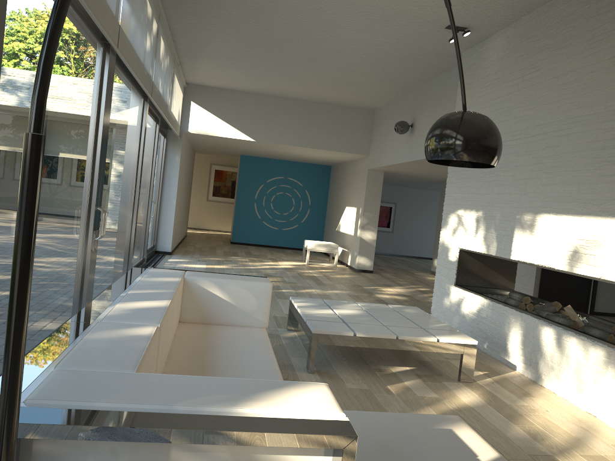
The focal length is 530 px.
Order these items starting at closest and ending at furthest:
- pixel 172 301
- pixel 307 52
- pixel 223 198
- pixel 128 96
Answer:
1. pixel 172 301
2. pixel 128 96
3. pixel 307 52
4. pixel 223 198

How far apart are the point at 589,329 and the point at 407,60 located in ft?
12.9

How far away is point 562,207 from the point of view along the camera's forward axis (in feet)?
13.0

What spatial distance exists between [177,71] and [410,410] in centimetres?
638

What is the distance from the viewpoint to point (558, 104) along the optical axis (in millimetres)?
4147

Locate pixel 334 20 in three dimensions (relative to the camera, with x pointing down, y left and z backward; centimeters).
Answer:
(-207, -28, -541)

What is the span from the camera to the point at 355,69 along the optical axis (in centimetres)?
723

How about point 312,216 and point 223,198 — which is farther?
point 223,198

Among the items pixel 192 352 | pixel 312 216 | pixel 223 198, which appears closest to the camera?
pixel 192 352

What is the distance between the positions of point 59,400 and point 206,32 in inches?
227

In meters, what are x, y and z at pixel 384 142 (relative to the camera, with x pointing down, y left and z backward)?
(-1.39, -1.32, -9.15)

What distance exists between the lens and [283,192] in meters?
13.2

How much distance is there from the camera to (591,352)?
3527 millimetres

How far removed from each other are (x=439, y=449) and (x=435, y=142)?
1074 millimetres

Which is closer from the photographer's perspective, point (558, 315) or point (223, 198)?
point (558, 315)

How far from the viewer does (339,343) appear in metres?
3.69

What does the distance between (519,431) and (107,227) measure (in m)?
3.37

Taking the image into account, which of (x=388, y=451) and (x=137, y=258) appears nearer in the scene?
(x=388, y=451)

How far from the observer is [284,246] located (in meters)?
13.3

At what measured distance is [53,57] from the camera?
0.71 m

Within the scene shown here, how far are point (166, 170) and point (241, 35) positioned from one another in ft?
12.4

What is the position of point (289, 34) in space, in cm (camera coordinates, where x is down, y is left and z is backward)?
(-214, 20, -603)

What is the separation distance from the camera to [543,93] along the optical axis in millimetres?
4357
